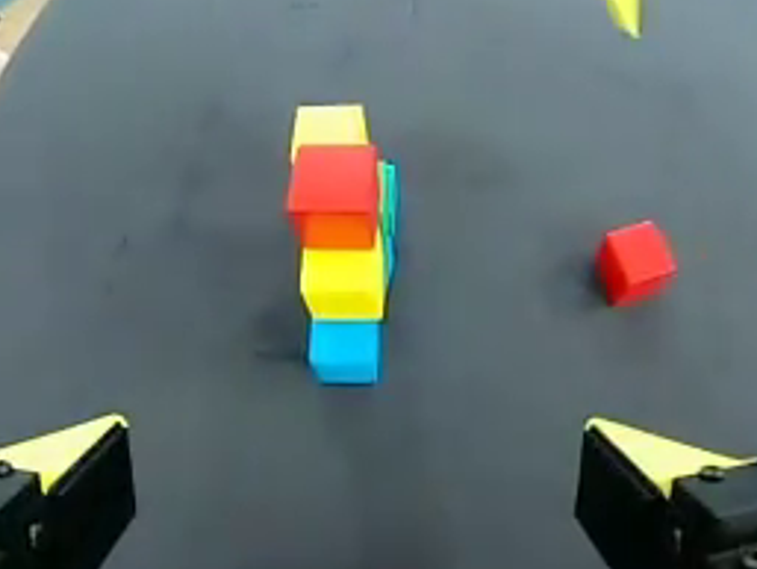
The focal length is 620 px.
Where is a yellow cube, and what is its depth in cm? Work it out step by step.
Position in the image: (340, 278)
Opposite edges: (301, 278), (384, 278)
Size in pixels = 384 - 301 = 83 px
Physical size ≈ 3.2 cm
Distance from the camera = focal length · physical size / size in pixels = 620 · 3.2 / 83 = 23.9 cm
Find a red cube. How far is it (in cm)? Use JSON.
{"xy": [634, 255], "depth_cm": 29.2}
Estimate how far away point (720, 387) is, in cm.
27.5
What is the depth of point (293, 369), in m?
0.310
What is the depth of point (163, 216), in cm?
36.9
